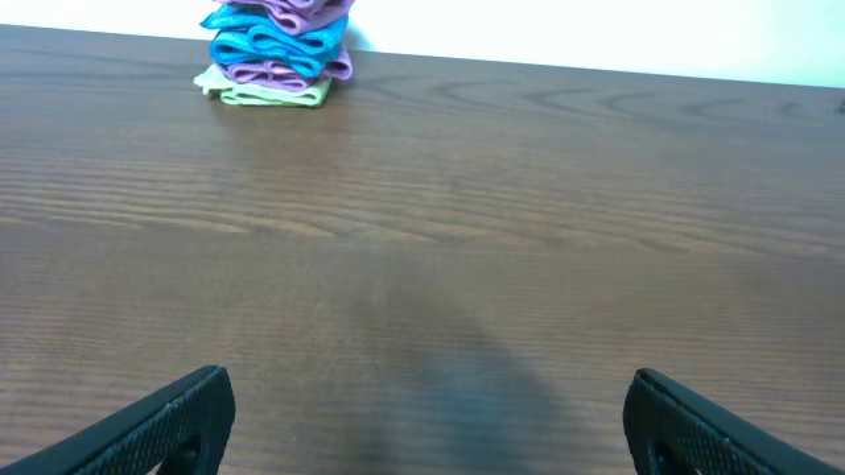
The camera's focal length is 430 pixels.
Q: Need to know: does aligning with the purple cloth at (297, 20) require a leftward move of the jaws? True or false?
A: true
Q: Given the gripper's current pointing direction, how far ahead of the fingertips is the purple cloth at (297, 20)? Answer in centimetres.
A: I'd say 35.2 centimetres.
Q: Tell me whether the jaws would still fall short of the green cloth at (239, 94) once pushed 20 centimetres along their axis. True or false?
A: true
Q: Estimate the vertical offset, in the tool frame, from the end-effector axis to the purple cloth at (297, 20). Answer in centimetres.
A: It's 8.0 centimetres up.
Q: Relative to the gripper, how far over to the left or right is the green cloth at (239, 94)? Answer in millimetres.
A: Just about 189 millimetres left.
